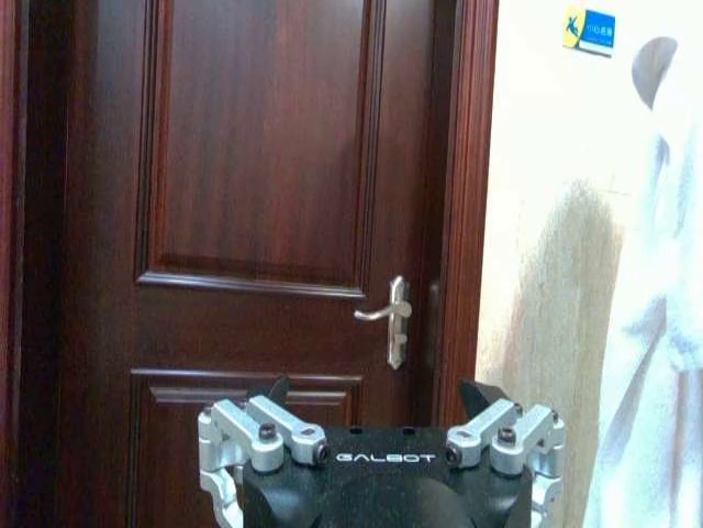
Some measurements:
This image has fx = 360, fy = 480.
Along the camera's viewing axis, point (405, 179) is 75.5 centimeters out.
As the crow flies, point (587, 466) to point (65, 416) is 102.1 centimeters.
The camera sees point (314, 250) at a depth of 72.4 centimeters.
Seen from the camera, point (171, 231) lies at a depth of 66.9 centimeters.
